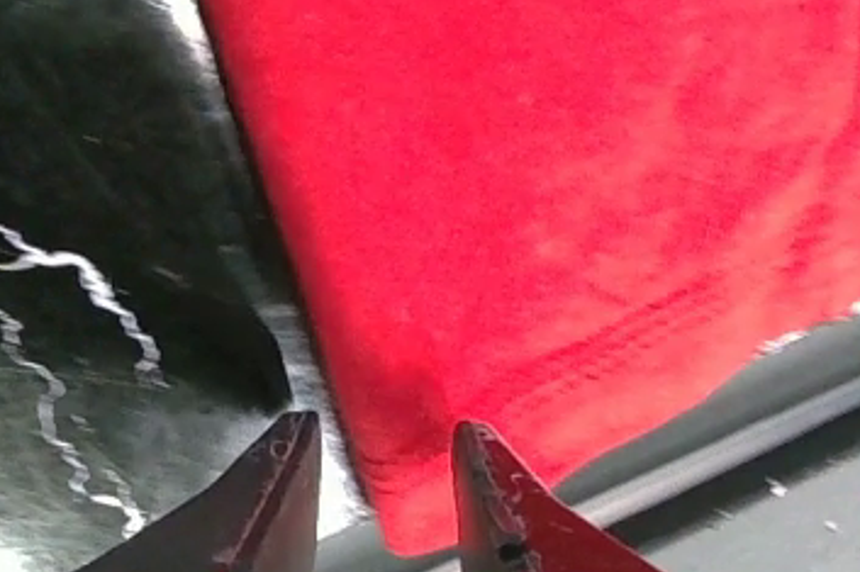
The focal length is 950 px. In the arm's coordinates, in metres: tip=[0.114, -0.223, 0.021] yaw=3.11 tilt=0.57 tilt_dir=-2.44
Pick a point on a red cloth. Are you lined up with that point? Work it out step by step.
Red cloth: at (641, 47)
Spot straight below the gripper: (374, 433)
Error right in the picture ≈ 0.044 m
Error up in the picture ≈ 0.057 m
Picture right, in the arm's axes = (cos(yaw), sin(yaw)) = (cos(3.11), sin(3.11)) = (-1.000, 0.032)
Picture up, in the arm's axes = (-sin(yaw), cos(yaw)) = (-0.032, -1.000)
Move = error right * picture right + error up * picture up = 0.044 * (-1.000, 0.032) + 0.057 * (-0.032, -1.000) = (-0.046, -0.056) m
New position = tip + move = (0.114, -0.223) + (-0.046, -0.056) = (0.068, -0.279) m
Length of the move = sqrt((-0.046)^2 + (-0.056)^2) = 0.072 m
Lined up (within 0.02 m)? 0.072 >= 0.02, so no
